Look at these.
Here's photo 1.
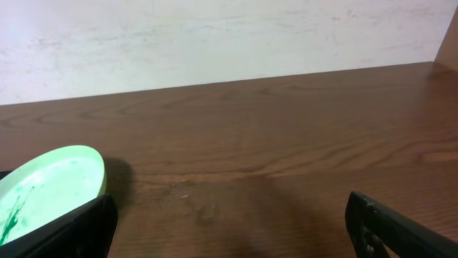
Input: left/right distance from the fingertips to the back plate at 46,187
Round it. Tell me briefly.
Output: Something like 10 in left.
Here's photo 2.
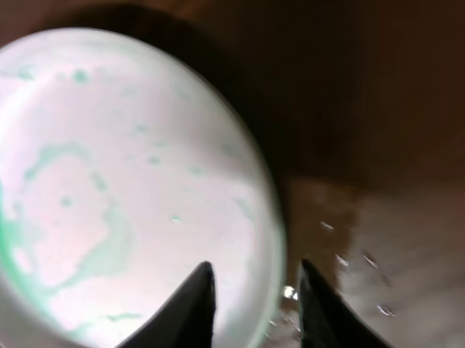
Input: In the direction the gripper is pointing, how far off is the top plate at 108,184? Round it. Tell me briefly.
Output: Close to 3 in.
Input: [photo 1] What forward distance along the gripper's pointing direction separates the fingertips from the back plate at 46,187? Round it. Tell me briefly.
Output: Around 7 in to go.
